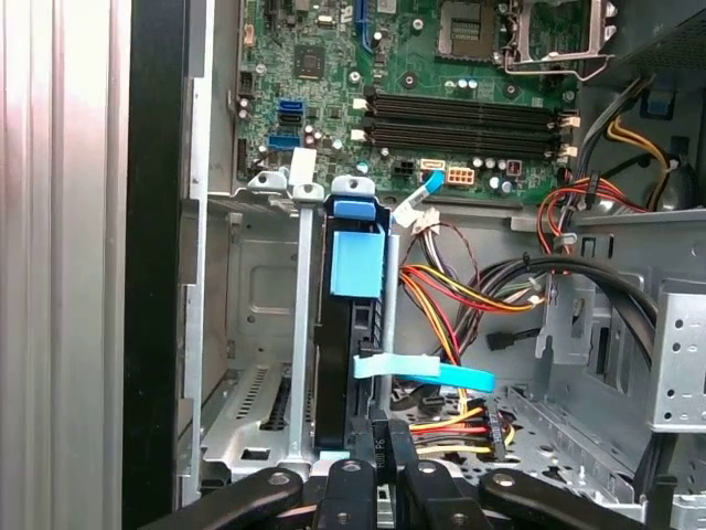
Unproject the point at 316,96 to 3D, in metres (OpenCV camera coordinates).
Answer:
(-0.026, -0.123, 0.306)

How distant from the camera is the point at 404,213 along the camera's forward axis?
0.27 metres

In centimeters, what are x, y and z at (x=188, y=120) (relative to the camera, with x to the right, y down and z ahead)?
(-6.0, -5.4, 15.7)

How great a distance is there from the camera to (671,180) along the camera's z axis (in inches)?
13.15

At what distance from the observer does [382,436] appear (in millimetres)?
146

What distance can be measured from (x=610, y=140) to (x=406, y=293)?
0.18 metres

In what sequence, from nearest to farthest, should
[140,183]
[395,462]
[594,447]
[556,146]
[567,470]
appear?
[395,462]
[140,183]
[567,470]
[594,447]
[556,146]

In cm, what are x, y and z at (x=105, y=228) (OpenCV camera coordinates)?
(-18.6, -3.2, 32.5)

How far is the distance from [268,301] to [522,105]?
236mm

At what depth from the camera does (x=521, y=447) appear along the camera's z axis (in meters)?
0.25

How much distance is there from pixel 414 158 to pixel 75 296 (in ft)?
0.90

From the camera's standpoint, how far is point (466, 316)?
0.28 meters

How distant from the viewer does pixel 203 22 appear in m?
0.16

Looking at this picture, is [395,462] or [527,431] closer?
[395,462]

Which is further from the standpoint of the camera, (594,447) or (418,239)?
(418,239)

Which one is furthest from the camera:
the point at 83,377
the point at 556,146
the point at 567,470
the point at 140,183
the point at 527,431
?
the point at 83,377

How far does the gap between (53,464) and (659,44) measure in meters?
0.51

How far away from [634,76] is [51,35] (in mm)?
418

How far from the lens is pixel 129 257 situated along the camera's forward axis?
0.511ft

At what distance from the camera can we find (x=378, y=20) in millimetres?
305

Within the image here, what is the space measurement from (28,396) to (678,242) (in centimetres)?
44.4

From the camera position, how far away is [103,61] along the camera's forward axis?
31.3cm

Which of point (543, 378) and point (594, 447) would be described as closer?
point (594, 447)
